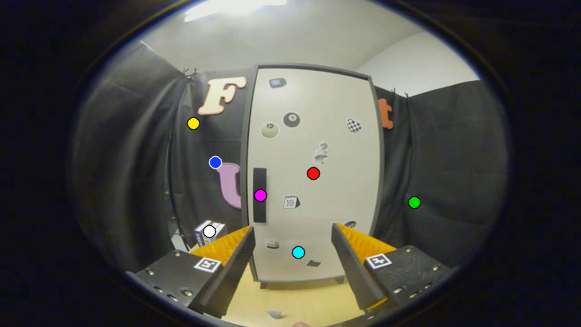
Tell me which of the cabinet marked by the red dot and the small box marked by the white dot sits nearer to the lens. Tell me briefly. Looks like the cabinet.
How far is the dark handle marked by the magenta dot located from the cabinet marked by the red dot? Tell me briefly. I get 13.9 cm.
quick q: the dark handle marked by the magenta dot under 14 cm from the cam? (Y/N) N.
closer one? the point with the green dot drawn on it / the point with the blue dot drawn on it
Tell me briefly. The point with the blue dot drawn on it, it seems.
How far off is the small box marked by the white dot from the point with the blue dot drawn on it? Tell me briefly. The distance is about 43.0 cm.
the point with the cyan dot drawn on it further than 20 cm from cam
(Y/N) Y.
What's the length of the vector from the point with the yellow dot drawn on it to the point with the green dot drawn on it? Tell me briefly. Just about 169.4 cm.
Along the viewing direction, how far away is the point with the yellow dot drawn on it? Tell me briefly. Approximately 72.4 cm.
